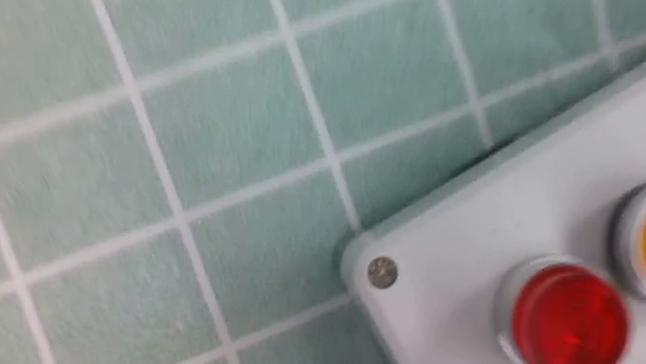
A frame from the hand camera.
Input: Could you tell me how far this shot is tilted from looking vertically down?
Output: 4 degrees.
